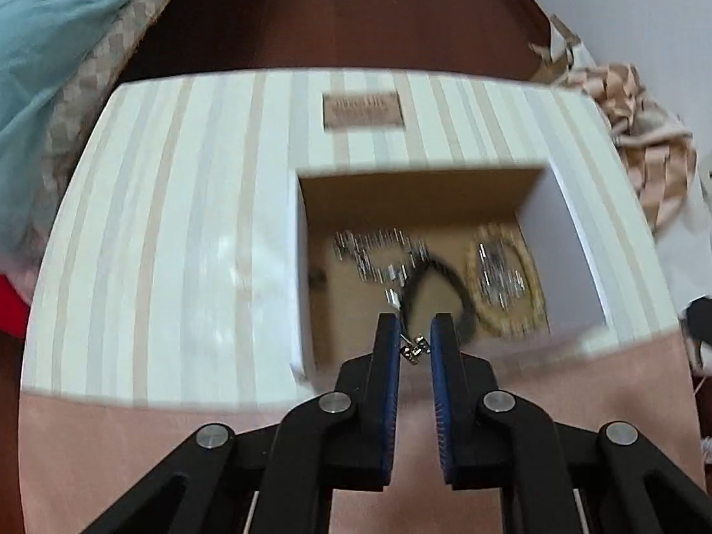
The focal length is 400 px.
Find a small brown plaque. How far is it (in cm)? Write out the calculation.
Position in the image: (342, 109)
Opposite edges: (323, 112), (400, 108)
Apparent size = √((400 - 323)² + (112 - 108)²) = 77 px
Real size ≈ 7.4 cm
Depth = focal length × real size / apparent size = 400 × 7.4 / 77 = 38.4 cm
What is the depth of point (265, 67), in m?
1.026
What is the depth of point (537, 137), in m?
0.380
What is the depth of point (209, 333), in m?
0.243
